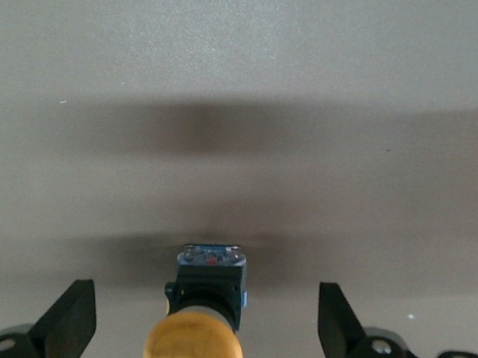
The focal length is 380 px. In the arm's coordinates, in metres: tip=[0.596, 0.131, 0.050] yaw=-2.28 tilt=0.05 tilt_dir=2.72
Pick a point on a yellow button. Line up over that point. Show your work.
Yellow button: at (195, 357)
Spot straight below the gripper: (210, 292)
Gap right in the picture ~ -0.004 m
Gap up in the picture ~ -0.012 m
Picture right, in the arm's axes = (cos(yaw), sin(yaw)) = (cos(-2.28), sin(-2.28)) = (-0.651, -0.759)
Picture up, in the arm's axes = (-sin(yaw), cos(yaw)) = (0.759, -0.651)
Move = gap right * picture right + gap up * picture up = -0.004 * (-0.651, -0.759) + (-0.012) * (0.759, -0.651) = (-0.007, 0.011) m
New position = tip + move = (0.596, 0.131) + (-0.007, 0.011) = (0.589, 0.142) m
Distance to move = sqrt((-0.007)**2 + 0.011**2) = 0.013 m
Lined up already (within 0.02 m)? 0.013 < 0.02, so yes
